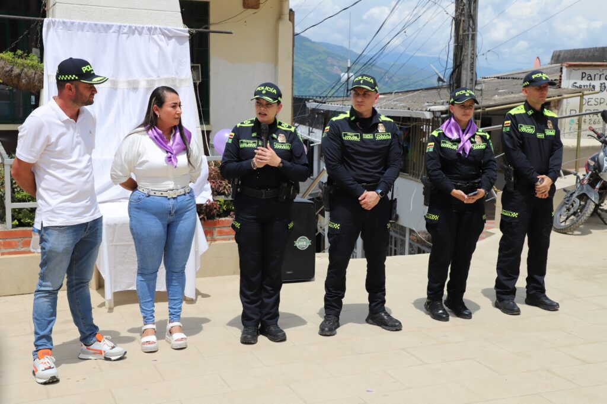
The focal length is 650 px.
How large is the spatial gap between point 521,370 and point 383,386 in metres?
1.01

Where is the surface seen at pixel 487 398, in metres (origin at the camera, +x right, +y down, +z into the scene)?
(1.11, 1.18, 3.92)

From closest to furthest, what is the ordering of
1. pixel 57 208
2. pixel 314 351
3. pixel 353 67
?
pixel 57 208, pixel 314 351, pixel 353 67

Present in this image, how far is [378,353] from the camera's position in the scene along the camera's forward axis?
466 cm

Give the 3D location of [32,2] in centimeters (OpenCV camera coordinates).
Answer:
(-372, -273, 895)

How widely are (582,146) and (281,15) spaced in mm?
9338

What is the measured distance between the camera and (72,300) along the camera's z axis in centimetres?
434

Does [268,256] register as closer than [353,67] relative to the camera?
Yes

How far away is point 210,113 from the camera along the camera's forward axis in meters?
10.0

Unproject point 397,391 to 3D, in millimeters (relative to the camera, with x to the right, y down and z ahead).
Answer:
(577, 1163, 4012)

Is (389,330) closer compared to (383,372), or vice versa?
(383,372)

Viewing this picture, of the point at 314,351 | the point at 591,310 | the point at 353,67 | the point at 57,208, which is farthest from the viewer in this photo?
the point at 353,67

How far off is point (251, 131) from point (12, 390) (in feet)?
7.60

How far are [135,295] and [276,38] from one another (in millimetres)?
5291

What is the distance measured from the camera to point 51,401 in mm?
3807

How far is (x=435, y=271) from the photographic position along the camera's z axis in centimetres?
552

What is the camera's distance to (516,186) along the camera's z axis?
18.4ft

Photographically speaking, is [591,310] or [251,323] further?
[591,310]

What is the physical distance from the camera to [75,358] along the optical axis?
14.7 ft

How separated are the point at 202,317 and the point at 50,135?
86.2 inches

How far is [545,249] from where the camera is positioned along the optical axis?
19.1 feet

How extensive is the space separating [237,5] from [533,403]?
7523 mm

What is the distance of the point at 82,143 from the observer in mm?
4117
